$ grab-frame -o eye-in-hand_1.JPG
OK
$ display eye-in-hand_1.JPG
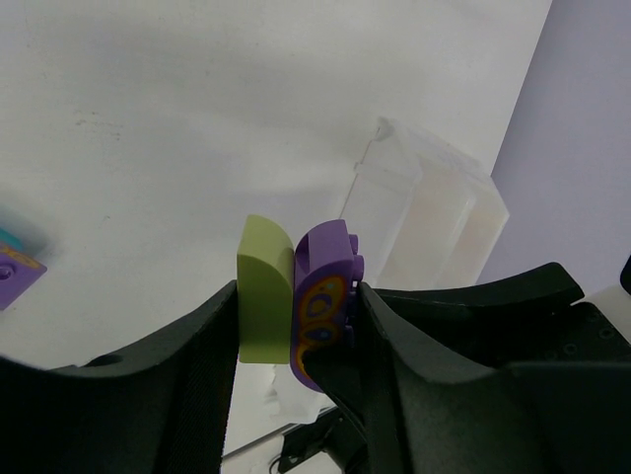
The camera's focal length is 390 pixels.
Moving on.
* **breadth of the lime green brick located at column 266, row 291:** 0.7 inches
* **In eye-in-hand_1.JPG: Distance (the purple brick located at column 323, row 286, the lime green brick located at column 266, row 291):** 0.8 inches
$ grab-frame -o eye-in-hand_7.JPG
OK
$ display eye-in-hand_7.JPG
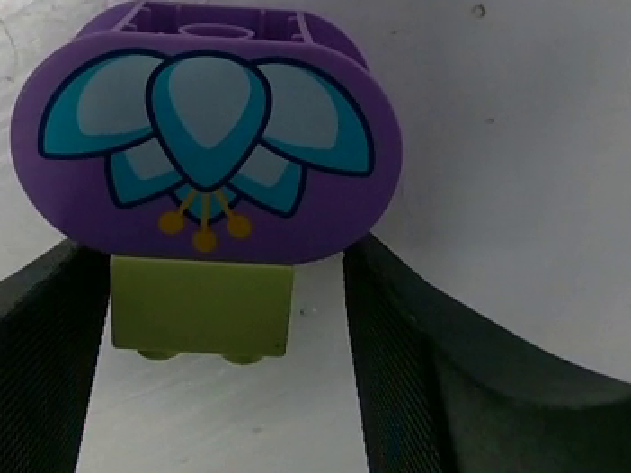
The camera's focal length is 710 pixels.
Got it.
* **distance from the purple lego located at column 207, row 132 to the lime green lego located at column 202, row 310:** 1.3 inches
